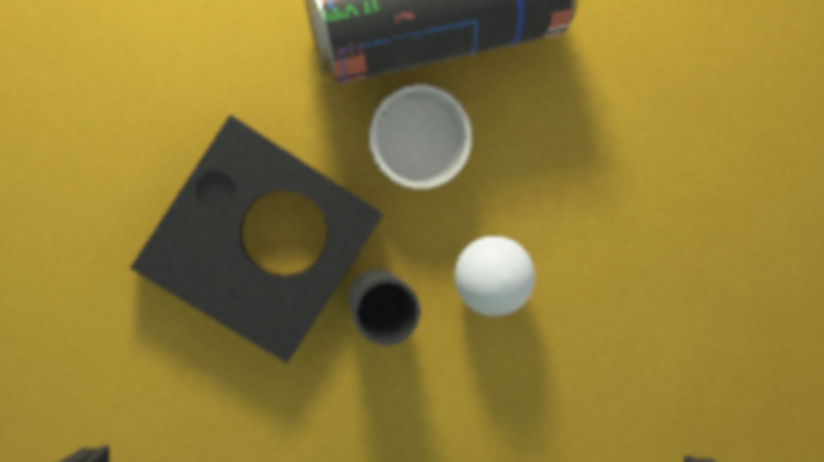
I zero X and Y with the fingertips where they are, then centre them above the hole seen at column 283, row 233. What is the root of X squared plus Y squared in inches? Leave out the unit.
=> 2
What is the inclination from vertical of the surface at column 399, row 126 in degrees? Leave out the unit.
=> 89
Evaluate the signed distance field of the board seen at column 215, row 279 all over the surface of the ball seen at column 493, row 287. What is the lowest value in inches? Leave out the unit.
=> 2
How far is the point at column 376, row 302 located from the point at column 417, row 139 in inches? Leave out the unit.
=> 4
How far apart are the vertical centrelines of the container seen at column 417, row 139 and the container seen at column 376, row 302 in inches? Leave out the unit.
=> 4
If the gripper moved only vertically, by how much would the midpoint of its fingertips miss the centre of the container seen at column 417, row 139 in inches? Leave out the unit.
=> 4
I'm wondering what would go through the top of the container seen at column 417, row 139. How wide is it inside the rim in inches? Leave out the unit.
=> 2
